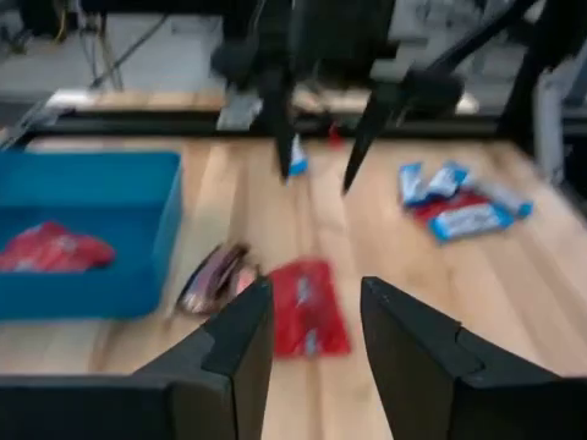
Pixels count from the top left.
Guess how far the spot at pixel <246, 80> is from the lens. Depth: 12.2 in.
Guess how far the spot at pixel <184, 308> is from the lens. Depth: 13.4 in.
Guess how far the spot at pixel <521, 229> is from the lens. Depth: 17.6 in.
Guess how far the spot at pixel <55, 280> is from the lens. Depth: 11.7 in.
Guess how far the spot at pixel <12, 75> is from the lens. Depth: 121.0 in.
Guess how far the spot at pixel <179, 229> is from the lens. Depth: 17.0 in.
